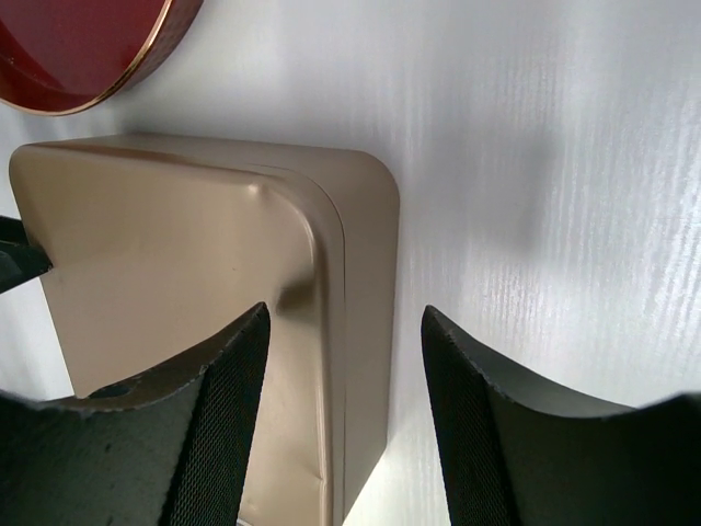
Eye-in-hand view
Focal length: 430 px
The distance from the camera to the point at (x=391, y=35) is 6.5 inches.
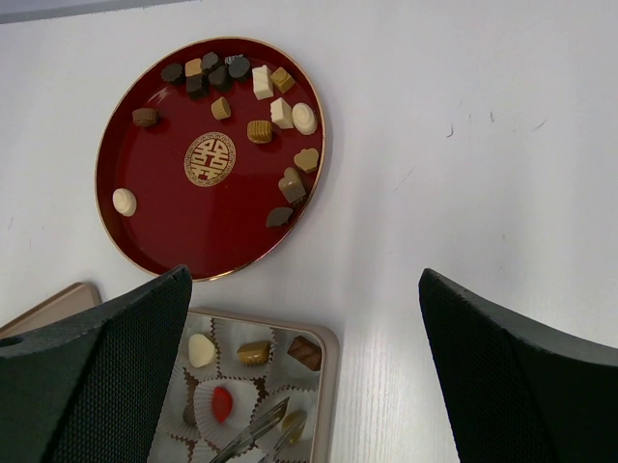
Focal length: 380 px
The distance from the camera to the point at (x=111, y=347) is 3.5 inches.
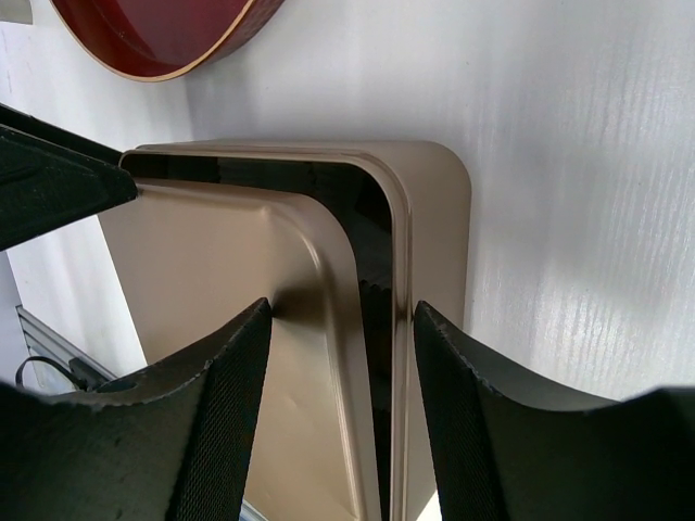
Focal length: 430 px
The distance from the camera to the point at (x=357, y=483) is 6.1 inches.
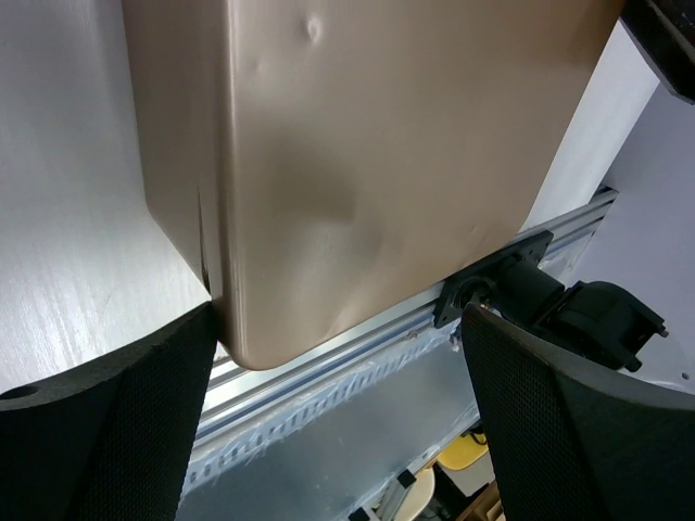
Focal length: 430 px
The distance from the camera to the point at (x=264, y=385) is 12.0 inches.
